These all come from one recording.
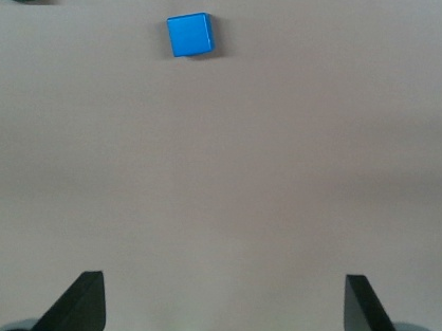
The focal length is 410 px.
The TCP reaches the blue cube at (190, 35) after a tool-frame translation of 0.07 m to the left, 0.14 m up and 0.38 m forward.
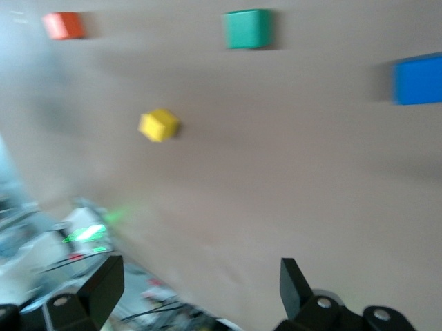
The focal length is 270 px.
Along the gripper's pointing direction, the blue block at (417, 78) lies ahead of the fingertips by 0.15 m.
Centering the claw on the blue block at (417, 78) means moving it 0.23 m to the right and 0.14 m up.
